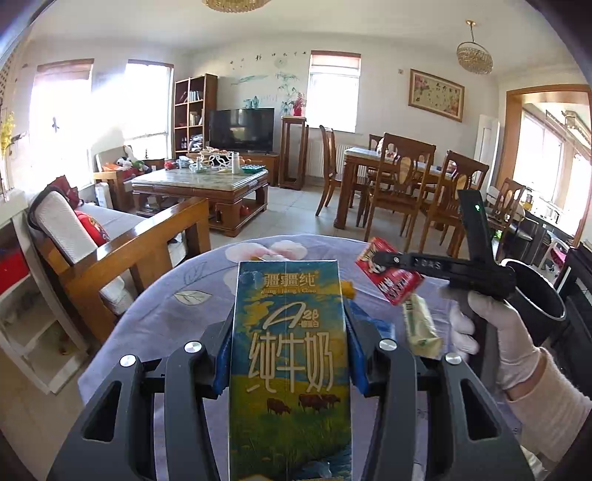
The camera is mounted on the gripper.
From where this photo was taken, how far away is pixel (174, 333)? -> 0.235 m
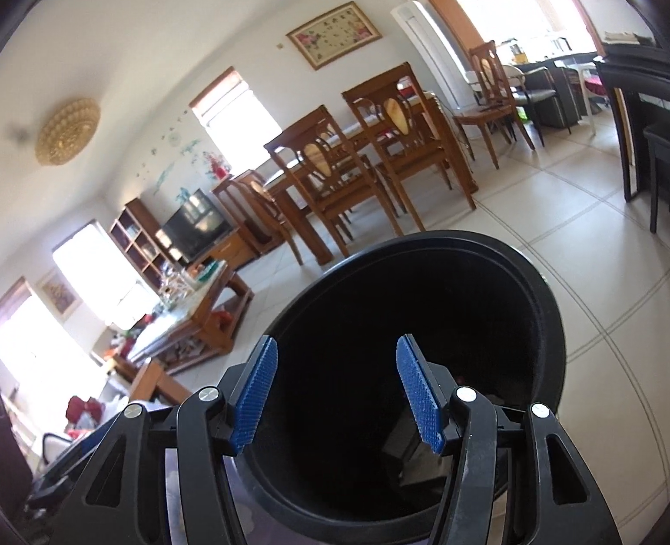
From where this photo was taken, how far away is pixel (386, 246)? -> 0.278 m
